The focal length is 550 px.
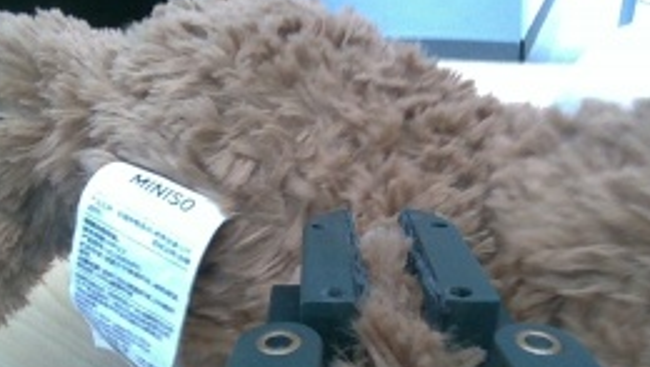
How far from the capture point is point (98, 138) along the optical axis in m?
0.140

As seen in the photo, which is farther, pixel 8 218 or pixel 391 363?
pixel 8 218

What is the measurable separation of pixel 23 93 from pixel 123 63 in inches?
1.43

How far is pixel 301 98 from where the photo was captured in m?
0.122

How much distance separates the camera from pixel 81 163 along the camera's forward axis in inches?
5.65

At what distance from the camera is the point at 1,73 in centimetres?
16.1

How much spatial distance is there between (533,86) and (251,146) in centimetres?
28.8

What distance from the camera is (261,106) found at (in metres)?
0.123

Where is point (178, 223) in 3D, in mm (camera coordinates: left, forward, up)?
(29, 108, -8)

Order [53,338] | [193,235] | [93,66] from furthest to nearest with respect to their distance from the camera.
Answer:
[53,338]
[93,66]
[193,235]

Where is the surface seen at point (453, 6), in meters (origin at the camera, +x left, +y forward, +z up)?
(-0.382, 1.648, 0.524)

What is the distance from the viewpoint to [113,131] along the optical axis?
0.137 m

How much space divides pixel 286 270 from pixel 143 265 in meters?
0.030

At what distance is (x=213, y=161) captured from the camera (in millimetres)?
117

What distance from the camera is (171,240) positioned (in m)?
0.108

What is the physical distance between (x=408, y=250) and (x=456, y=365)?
23 mm

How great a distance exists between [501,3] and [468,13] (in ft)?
0.310

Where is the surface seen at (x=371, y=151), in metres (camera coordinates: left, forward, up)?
(-0.009, 0.111, 0.006)

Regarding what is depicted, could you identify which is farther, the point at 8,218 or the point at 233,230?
the point at 8,218

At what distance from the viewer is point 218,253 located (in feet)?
0.383

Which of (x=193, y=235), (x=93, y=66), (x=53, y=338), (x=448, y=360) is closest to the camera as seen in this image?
(x=448, y=360)
